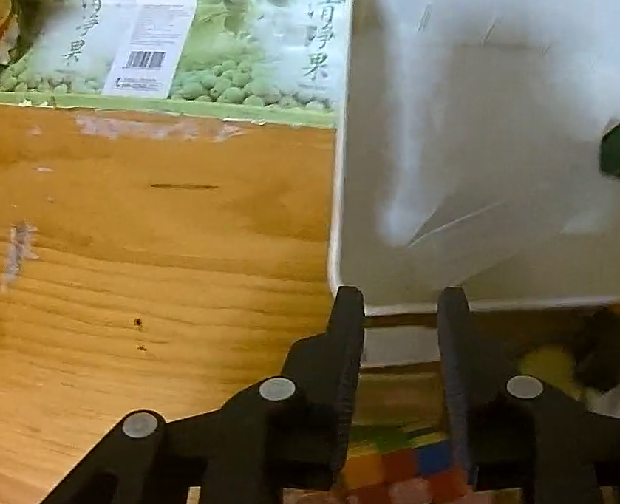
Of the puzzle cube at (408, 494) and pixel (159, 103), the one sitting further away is pixel (159, 103).
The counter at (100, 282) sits 0.284 m from the camera.
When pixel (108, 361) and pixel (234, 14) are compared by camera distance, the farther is pixel (234, 14).
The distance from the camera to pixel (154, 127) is 0.311 m.
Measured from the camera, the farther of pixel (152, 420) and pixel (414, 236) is pixel (414, 236).
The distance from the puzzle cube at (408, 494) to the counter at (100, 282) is 0.225 m.
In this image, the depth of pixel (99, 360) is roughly 0.272 m.
